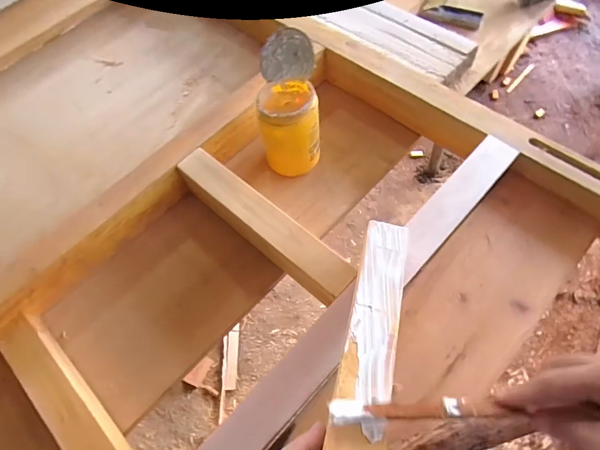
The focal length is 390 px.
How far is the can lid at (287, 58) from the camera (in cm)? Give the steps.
Edge pixels: (287, 27), (287, 80)
Physical size ≈ 8.0 cm
Size in pixels = 80 - 27 = 53 px
Depth = focal length * physical size / size in pixels = 390 * 8.0 / 53 = 58.9 cm
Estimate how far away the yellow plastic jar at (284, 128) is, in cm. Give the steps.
Edge pixels: (286, 80), (292, 177)
Physical size ≈ 16.1 cm
Size in pixels = sqrt((292 - 286)^2 + (177 - 80)^2) = 97 px
Depth = focal length * physical size / size in pixels = 390 * 16.1 / 97 = 64.7 cm
